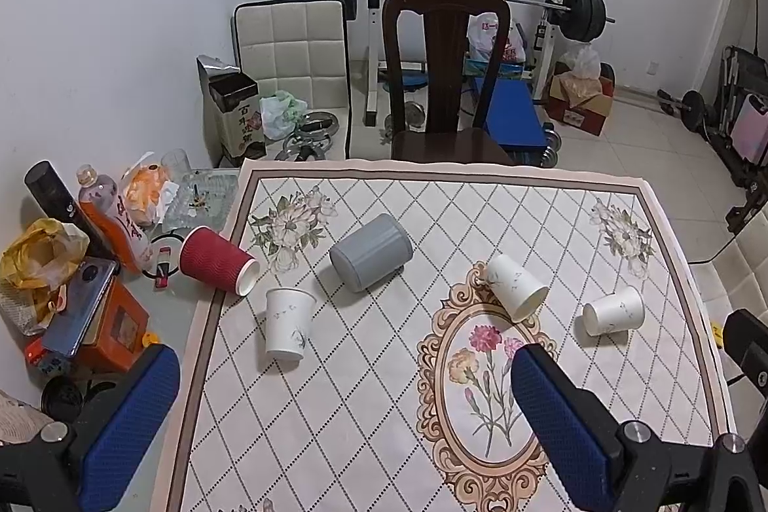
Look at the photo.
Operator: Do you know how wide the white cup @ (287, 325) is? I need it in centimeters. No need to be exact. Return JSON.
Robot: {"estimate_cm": 6}
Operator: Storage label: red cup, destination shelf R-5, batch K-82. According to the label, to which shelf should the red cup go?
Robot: Shelf R-5
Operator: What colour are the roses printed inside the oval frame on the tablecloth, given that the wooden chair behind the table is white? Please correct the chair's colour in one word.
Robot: Brown
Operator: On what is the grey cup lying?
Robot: On the patterned tablecloth
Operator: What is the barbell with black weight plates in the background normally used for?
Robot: Weightlifting exercise
